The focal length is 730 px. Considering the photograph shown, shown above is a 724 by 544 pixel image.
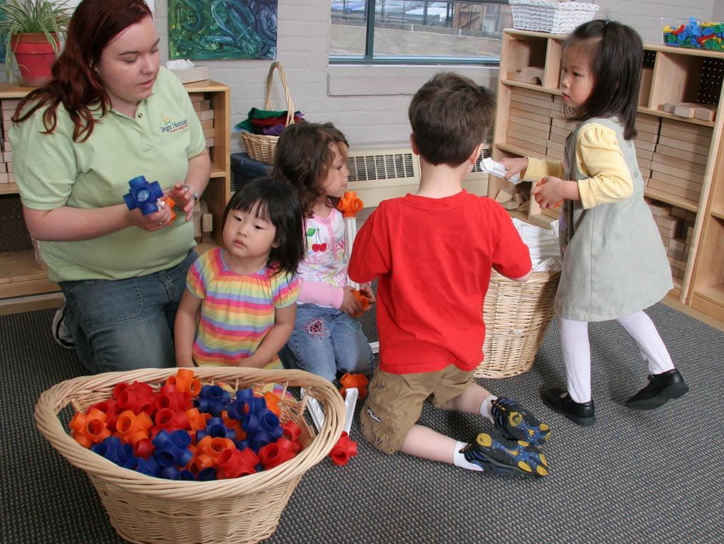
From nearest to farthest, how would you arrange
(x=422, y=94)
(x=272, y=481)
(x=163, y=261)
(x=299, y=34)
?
(x=272, y=481)
(x=422, y=94)
(x=163, y=261)
(x=299, y=34)

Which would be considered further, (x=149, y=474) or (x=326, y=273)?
(x=326, y=273)

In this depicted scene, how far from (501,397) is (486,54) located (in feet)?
13.1

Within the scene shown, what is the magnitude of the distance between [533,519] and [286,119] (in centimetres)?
198

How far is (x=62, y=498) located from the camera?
1687mm

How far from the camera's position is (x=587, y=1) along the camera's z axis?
4170 mm

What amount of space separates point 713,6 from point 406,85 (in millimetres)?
2162

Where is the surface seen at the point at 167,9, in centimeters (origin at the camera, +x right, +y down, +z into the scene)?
(-83, -112, 309)

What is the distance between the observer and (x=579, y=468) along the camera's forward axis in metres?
1.93

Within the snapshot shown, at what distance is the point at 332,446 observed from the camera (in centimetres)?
145

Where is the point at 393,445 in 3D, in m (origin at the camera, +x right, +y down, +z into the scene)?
(0.08, 0.44, 1.88)

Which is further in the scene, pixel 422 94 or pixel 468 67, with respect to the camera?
pixel 468 67

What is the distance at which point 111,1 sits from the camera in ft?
5.56

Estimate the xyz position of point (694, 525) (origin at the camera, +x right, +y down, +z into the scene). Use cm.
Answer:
(78, 60, 175)

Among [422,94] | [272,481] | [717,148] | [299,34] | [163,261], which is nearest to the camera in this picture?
[272,481]

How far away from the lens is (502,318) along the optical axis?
7.20 feet

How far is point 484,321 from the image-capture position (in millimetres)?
2192

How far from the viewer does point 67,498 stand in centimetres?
169

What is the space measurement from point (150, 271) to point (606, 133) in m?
1.29

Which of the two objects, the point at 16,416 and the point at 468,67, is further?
the point at 468,67

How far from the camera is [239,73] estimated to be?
335 centimetres

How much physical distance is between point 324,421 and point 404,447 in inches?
17.4

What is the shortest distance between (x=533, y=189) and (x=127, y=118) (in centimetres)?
109
